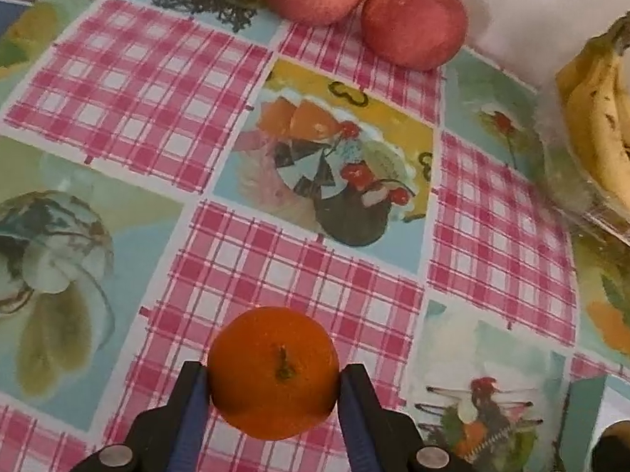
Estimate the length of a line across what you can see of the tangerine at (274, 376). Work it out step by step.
True size ≈ 3.8 cm
Edges: (265, 307), (282, 438)
Size in pixels = √((282 - 265)² + (438 - 307)²) = 132 px
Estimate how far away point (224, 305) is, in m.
0.194
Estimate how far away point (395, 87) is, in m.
0.280
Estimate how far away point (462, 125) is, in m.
0.283
